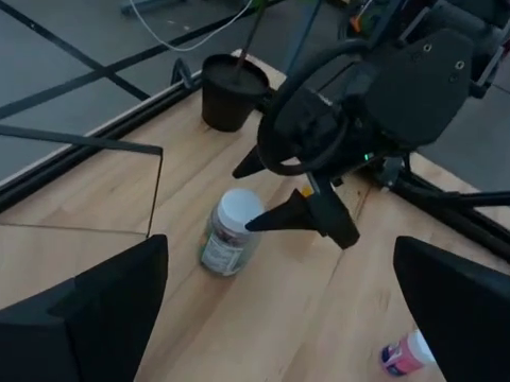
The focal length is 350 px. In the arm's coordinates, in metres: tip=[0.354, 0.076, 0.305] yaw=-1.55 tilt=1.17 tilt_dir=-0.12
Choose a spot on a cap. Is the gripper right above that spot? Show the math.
Cap: at (236, 207)
Going straight down, the gripper lands: below the image
Gap right in the image ~ 0.029 m
Gap up in the image ~ 0.194 m
Image right, in the arm's axes = (cos(yaw), sin(yaw)) = (cos(-1.55), sin(-1.55)) = (0.021, -1.000)
Image up, in the arm's axes = (-sin(yaw), cos(yaw)) = (1.000, 0.021)
Move = gap right * image right + gap up * image up = 0.029 * (0.021, -1.000) + 0.194 * (1.000, 0.021) = (0.195, -0.025) m
Target = tip + move = (0.354, 0.076) + (0.195, -0.025) = (0.549, 0.051) m
Distance to move = sqrt(0.195**2 + (-0.025)**2) = 0.197 m
Lined up (within 0.02 m)? 0.197 >= 0.02, so no
